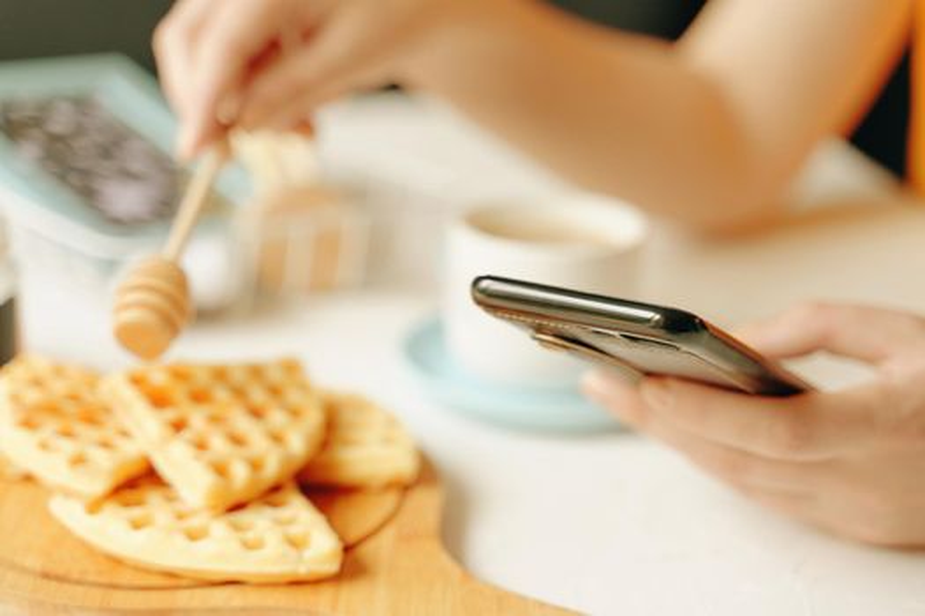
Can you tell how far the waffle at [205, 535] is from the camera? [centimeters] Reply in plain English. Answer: In this image, the depth of the waffle at [205, 535] is roughly 77.8 centimeters.
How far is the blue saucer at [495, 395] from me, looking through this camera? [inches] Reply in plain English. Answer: The camera is separated from the blue saucer at [495, 395] by 36.7 inches.
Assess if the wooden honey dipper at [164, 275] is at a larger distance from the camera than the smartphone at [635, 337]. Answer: Yes.
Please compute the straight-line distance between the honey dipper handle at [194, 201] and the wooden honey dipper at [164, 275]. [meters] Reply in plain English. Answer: Taking depth into account, the honey dipper handle at [194, 201] and the wooden honey dipper at [164, 275] are 0.087 meters apart.
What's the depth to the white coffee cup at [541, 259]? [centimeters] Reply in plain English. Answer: The depth of the white coffee cup at [541, 259] is 92.3 centimeters.
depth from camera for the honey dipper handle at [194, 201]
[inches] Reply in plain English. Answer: The estimated depth of the honey dipper handle at [194, 201] from the camera is 36.5 inches.
